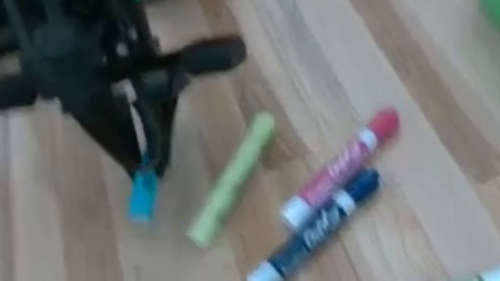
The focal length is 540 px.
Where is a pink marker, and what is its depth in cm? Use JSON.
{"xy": [344, 166], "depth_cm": 39.1}
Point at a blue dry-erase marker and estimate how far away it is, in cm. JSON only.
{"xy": [332, 214], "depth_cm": 37.4}
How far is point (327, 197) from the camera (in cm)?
38.5
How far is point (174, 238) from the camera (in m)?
0.417
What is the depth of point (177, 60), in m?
0.358
